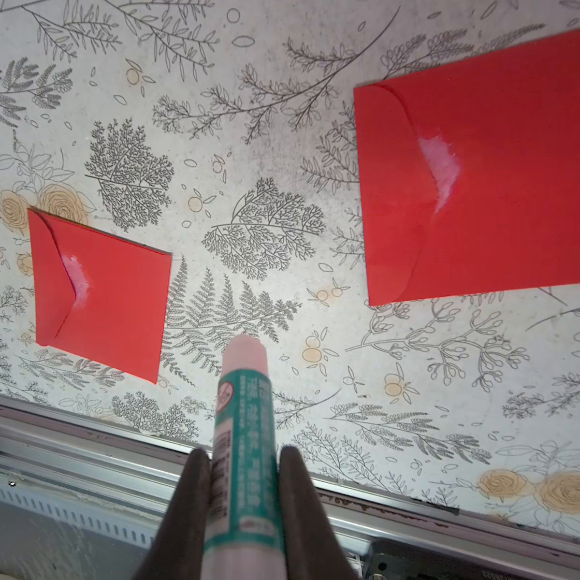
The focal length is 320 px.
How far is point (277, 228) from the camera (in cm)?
18.2
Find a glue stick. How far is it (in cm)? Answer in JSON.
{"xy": [243, 548], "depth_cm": 6.3}
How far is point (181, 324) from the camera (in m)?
0.219
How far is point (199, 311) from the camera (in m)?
0.212
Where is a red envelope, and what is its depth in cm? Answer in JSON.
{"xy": [507, 119], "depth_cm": 14.2}
